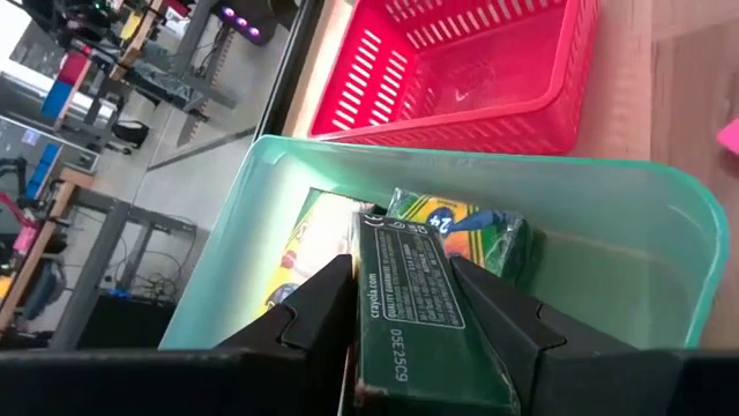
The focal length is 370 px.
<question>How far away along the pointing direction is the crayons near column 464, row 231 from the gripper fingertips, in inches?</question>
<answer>It's 2.1 in.</answer>
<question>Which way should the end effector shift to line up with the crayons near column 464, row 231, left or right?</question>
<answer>right</answer>
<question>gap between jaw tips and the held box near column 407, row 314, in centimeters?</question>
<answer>approx 3.0 cm</answer>
